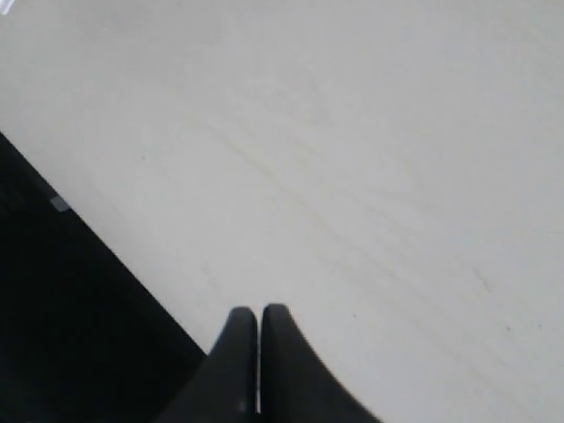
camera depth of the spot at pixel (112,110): 25.8 centimeters
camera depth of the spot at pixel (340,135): 22.8 centimeters
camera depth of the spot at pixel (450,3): 21.3 centimeters
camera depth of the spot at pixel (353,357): 22.9 centimeters
